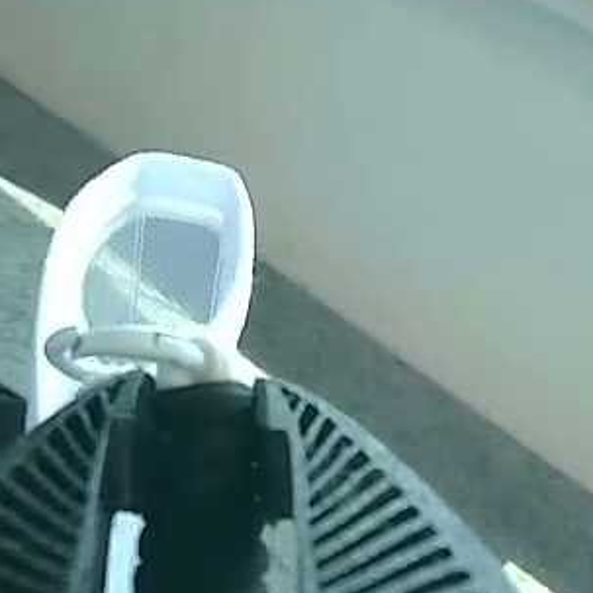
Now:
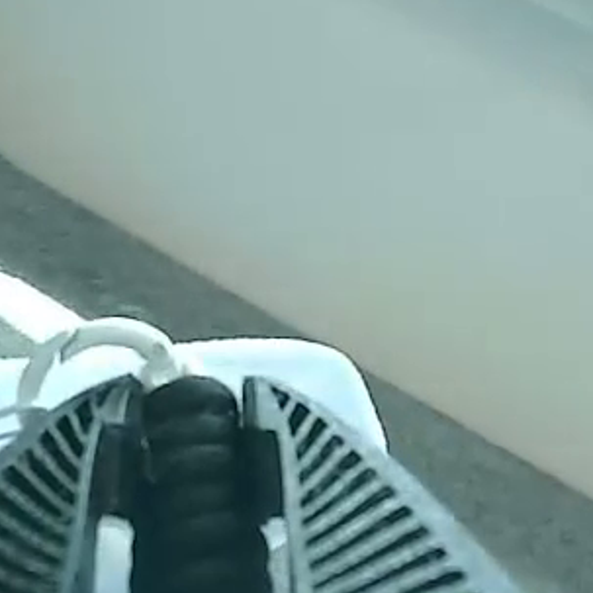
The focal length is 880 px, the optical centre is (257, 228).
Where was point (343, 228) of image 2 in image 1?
[516, 309]
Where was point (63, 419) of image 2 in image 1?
on the gripper
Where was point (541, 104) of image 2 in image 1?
out of view
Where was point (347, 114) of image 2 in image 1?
[529, 198]
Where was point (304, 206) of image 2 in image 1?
[478, 284]
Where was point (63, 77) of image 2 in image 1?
[258, 143]
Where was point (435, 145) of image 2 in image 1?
out of view
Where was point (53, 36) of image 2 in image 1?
[253, 106]
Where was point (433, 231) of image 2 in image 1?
out of view
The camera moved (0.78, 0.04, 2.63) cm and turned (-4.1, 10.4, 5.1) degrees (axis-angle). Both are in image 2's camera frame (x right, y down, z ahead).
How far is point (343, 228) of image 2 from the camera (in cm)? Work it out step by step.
Match in image 1: (516, 309)
Lens distortion: small
With the camera's turn undone = (516, 309) rotated by (4.1, -10.4, -5.1) degrees = (352, 228)
Parallax in x = 352 - 343 = 9 px, too small to triangulate
Depth by eye ~ 51.4 cm
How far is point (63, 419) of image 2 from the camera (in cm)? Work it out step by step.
Match in image 1: it moves with the camera, so can't triangulate
Depth by eye ~ 11.4 cm
